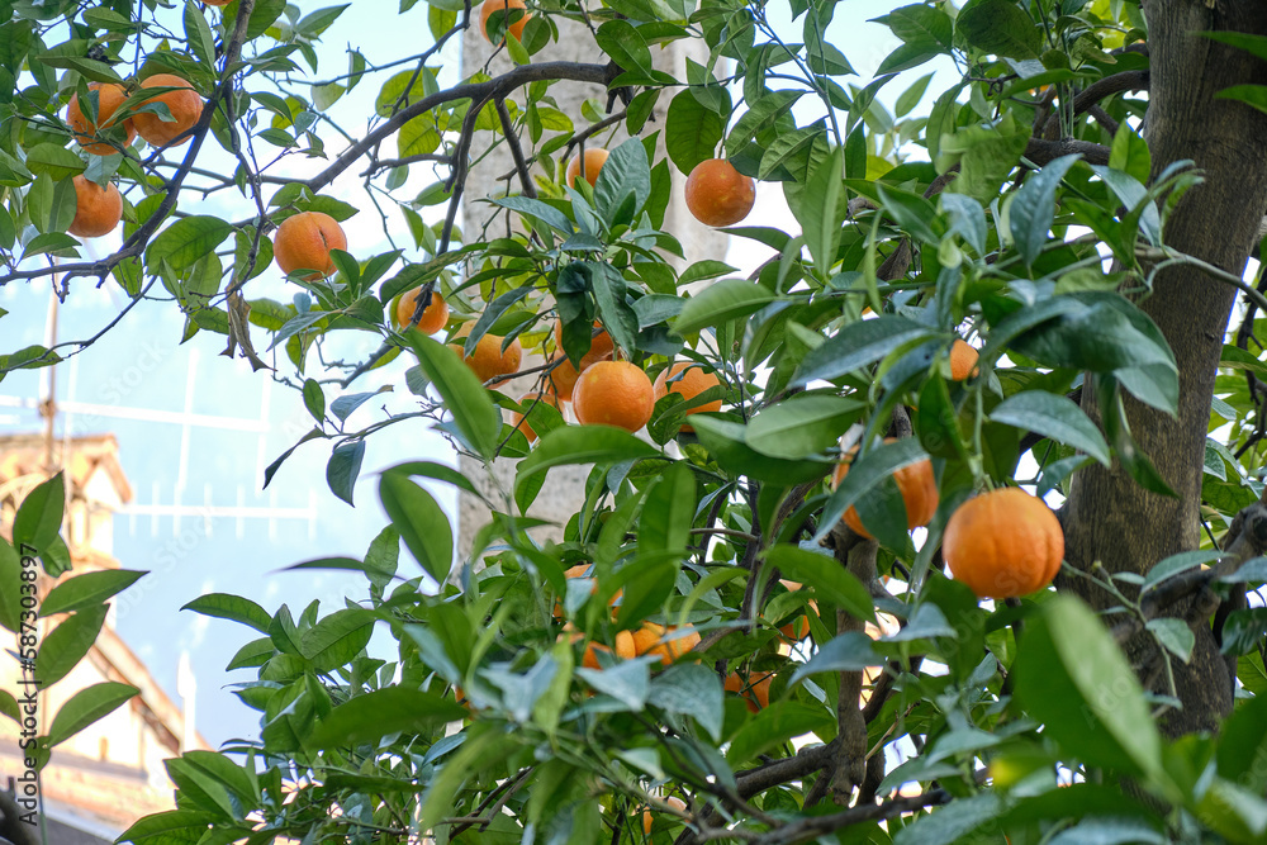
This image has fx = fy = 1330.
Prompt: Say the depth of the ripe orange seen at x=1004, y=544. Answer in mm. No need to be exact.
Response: Estimated at 796 mm.

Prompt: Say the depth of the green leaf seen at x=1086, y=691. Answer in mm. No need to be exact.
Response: Estimated at 608 mm.

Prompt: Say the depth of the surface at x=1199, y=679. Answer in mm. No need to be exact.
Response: Estimated at 976 mm.

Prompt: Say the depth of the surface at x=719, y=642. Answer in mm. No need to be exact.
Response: Estimated at 1060 mm.

